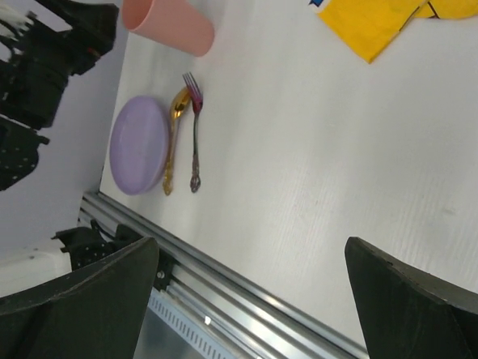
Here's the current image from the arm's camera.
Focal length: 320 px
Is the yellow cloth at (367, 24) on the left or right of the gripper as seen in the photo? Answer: right
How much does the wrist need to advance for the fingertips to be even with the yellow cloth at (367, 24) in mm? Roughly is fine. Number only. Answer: 309
